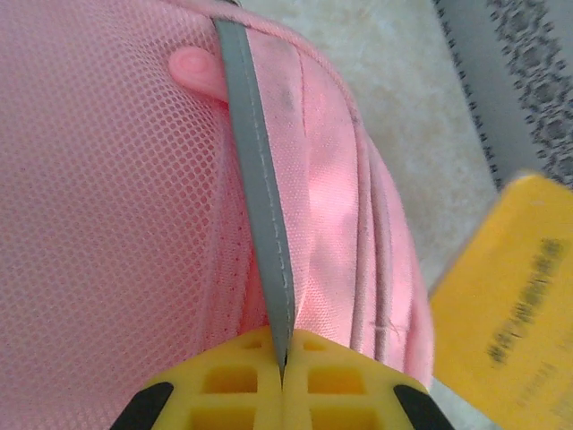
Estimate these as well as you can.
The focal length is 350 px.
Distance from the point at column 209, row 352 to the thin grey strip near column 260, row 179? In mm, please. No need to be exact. 41 mm
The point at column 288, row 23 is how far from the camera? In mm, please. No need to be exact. 386 mm
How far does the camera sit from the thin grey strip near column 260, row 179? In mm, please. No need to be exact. 87 mm
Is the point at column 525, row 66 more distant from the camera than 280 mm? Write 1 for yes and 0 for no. 1
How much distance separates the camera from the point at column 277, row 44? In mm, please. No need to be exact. 110 mm
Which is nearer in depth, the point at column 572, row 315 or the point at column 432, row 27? the point at column 572, row 315
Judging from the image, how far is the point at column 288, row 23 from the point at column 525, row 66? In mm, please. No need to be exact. 415 mm
